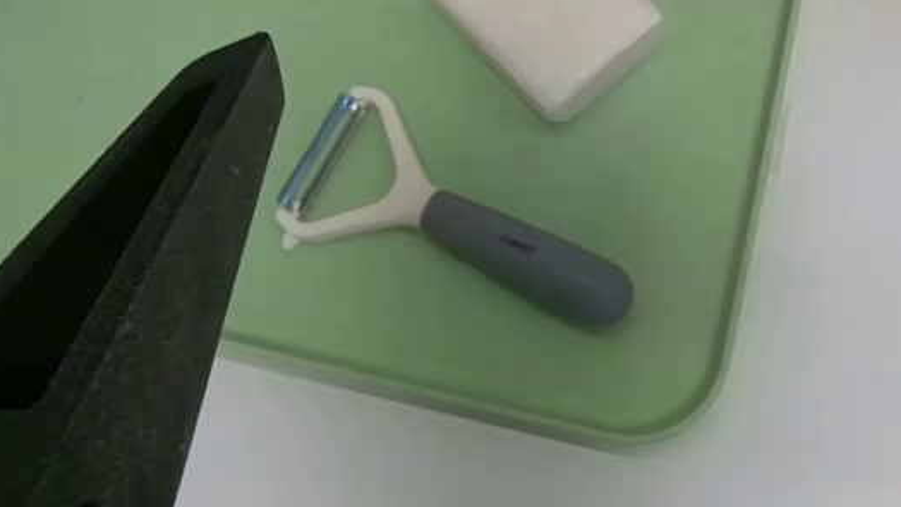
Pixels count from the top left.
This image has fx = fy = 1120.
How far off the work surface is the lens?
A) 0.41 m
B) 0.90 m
A) 0.41 m
